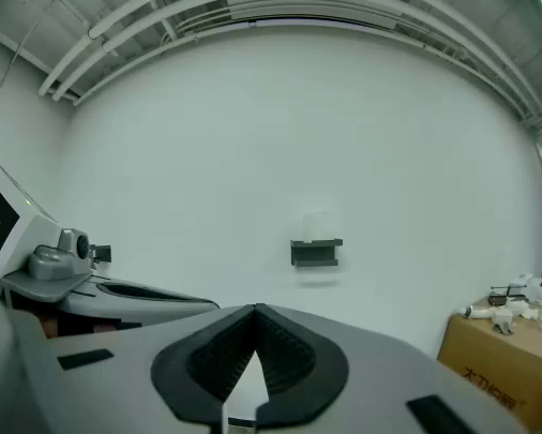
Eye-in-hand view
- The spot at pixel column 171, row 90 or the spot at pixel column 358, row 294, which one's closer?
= spot at pixel column 358, row 294
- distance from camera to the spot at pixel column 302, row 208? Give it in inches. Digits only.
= 24.7
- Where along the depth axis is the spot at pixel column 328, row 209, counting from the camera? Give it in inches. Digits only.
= 24.5
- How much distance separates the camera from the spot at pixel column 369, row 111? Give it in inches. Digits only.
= 26.2
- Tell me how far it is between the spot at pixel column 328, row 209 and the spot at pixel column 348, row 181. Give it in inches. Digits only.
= 5.8
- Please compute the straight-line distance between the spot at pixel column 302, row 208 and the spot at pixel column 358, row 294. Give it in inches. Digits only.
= 16.4
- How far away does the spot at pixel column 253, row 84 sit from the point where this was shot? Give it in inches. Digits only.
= 27.3
